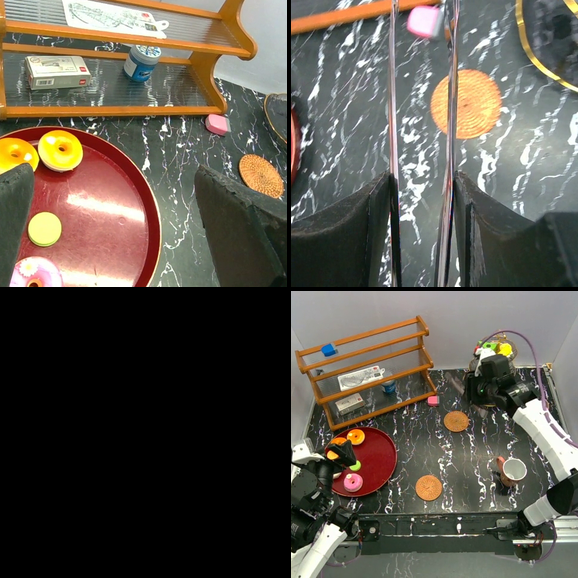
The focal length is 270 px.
forward gap from the fingertips along the tool axis to the red tray at pixel (120,192) - 136mm
lateral gap from the jaws to the red tray at pixel (120,192) - 7mm to the right
